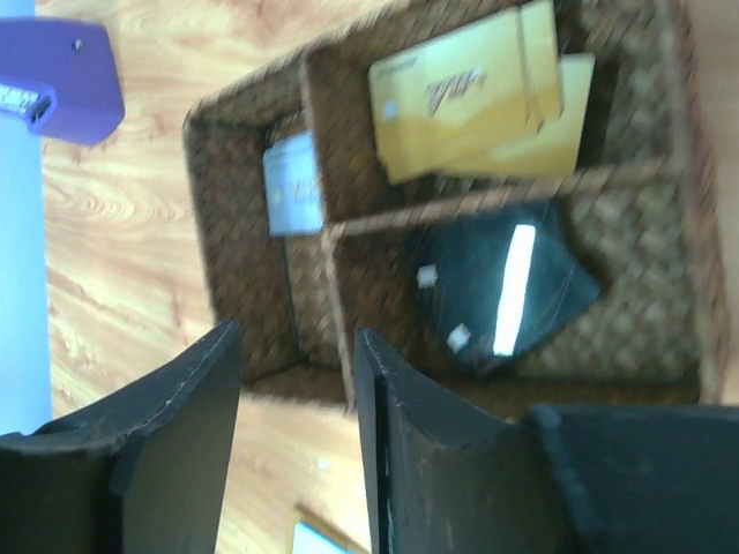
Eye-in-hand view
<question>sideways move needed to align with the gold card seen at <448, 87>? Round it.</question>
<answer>3 inches right</answer>
